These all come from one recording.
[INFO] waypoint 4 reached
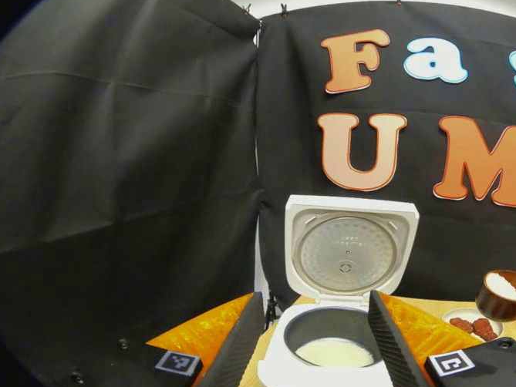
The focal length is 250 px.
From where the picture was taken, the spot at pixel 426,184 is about 68.0 cm away.
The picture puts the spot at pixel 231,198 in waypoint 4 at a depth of 99.1 cm.
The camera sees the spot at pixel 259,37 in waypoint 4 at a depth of 105.7 cm.
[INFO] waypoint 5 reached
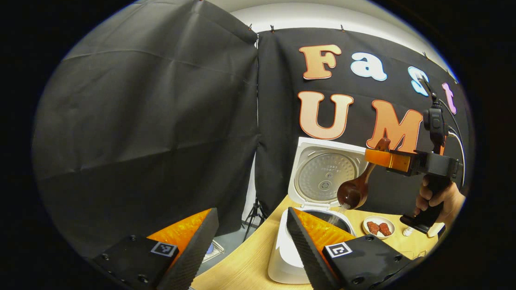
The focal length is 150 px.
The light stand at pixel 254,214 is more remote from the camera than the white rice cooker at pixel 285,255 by 101.0 cm.
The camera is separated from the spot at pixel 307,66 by 83.3 cm.
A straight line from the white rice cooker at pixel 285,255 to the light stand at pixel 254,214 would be 111.7 cm long.
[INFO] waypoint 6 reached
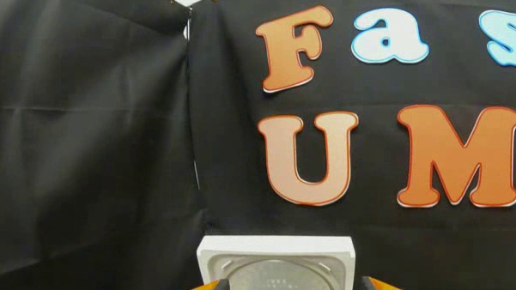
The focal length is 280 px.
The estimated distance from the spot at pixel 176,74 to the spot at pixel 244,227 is 75.1 cm.
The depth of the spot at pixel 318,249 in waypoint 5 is 6.7 cm.
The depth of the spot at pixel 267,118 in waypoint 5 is 104.3 cm.
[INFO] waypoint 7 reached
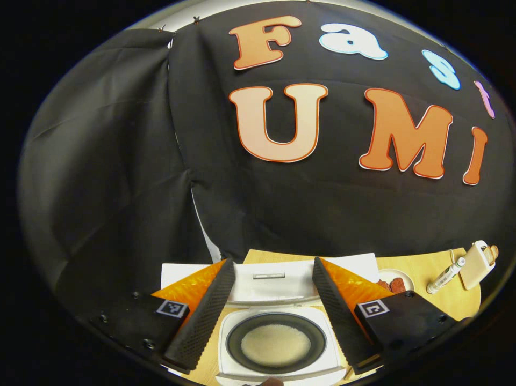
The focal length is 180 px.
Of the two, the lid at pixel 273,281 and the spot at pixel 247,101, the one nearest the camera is the lid at pixel 273,281.
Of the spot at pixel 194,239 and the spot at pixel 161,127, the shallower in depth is the spot at pixel 161,127.
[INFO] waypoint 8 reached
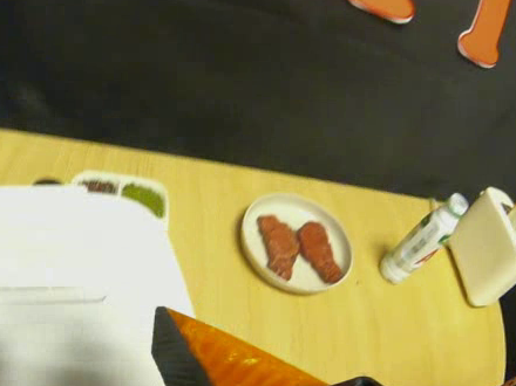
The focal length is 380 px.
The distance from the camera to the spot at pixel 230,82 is 69.1 cm.
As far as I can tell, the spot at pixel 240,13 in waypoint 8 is 58.8 cm from the camera.
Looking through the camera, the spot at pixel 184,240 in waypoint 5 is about 7.6 cm away.
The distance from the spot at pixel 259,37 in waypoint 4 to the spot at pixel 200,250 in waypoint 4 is 118.0 cm.
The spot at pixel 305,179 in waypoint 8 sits 81.1 cm from the camera.
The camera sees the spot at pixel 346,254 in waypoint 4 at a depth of 43.0 cm.
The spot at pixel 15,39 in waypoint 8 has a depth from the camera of 55.5 cm.
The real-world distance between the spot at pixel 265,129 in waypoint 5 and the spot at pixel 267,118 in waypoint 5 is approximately 8.8 cm.
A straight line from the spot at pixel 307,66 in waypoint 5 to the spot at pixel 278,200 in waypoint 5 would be 114.6 cm long.
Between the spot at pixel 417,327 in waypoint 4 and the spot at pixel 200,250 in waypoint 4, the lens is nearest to the spot at pixel 417,327 in waypoint 4.
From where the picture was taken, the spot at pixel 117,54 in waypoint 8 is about 61.8 cm away.
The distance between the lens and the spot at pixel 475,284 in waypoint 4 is 57.4 cm.
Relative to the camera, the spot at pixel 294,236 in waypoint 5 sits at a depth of 10.8 cm.
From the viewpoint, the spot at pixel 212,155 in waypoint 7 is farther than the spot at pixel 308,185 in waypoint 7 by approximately 11.6 cm.
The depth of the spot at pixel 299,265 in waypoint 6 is 35.1 cm.
